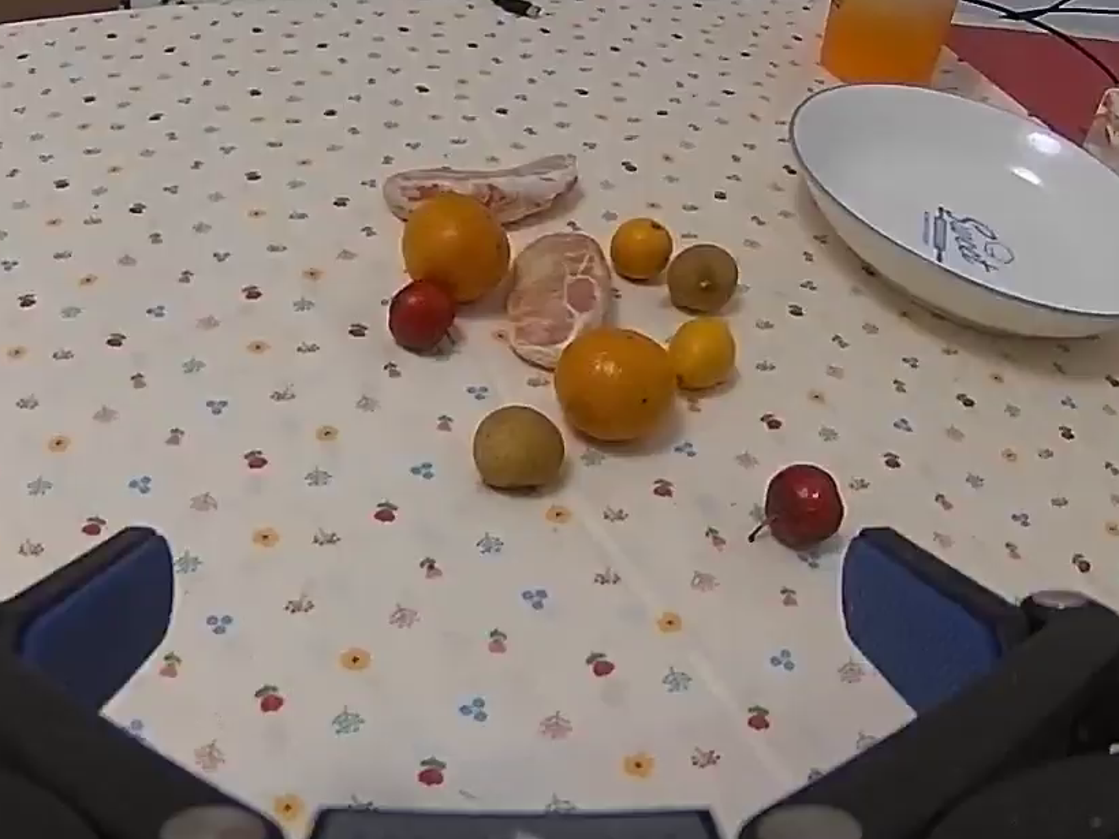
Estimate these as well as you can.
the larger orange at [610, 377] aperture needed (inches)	1.6
